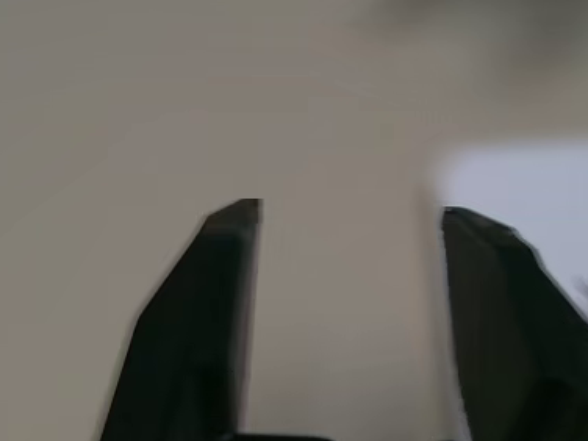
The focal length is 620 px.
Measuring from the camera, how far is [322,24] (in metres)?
0.338

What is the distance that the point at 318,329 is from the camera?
220 millimetres

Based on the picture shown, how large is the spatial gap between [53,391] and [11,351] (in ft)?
0.096

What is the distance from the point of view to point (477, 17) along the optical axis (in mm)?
314

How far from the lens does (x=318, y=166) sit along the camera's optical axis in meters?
0.272

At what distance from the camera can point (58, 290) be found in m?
0.258

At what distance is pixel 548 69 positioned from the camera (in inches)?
11.01

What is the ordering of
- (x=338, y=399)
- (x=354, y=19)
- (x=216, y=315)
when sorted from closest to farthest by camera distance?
(x=216, y=315), (x=338, y=399), (x=354, y=19)

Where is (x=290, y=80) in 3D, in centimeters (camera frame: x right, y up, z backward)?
(-0.2, 7.1, -31.3)

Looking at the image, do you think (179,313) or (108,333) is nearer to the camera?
(179,313)

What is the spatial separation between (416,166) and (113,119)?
16.2 cm

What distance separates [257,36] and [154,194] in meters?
0.117

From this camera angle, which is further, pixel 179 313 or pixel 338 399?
pixel 338 399

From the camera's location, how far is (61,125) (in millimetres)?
327

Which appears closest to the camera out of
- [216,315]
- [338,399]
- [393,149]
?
[216,315]

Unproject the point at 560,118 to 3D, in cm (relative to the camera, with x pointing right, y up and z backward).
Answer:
(11.4, 4.4, -26.0)

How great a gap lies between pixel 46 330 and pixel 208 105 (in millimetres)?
134

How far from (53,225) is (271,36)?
0.153 meters

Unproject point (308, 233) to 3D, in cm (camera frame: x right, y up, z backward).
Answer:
(0.6, -0.5, -24.9)

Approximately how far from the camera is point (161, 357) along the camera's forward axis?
0.081 metres

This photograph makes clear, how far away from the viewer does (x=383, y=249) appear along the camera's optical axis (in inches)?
9.29

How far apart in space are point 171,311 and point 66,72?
1.013 feet
